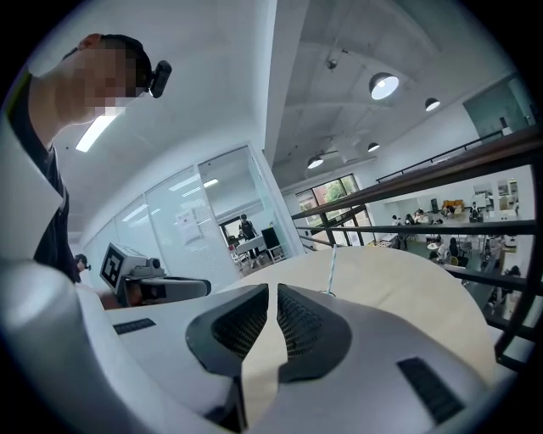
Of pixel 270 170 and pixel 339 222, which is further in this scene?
pixel 339 222

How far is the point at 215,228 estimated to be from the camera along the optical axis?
69.78 inches

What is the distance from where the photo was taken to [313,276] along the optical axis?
47.5cm

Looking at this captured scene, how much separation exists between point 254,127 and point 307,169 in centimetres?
329.5

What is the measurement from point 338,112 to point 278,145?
2.173m

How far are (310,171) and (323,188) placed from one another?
1.287m

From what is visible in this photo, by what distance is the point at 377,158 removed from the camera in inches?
188.16

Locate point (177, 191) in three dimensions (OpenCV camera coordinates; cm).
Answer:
(-147.9, -43.1, 173.3)

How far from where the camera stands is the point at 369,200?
22.52 inches

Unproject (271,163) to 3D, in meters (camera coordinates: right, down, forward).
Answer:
(0.011, -1.150, 2.488)

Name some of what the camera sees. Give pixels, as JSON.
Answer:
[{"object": "straw", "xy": [333, 268]}]

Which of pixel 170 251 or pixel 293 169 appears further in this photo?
pixel 293 169

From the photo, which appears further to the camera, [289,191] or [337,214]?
[337,214]

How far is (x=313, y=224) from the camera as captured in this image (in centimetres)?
504.2

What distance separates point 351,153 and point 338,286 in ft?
15.535

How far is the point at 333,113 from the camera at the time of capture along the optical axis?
2.974 meters

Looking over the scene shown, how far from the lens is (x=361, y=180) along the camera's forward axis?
5510 millimetres

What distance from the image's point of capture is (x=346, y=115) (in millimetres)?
3168
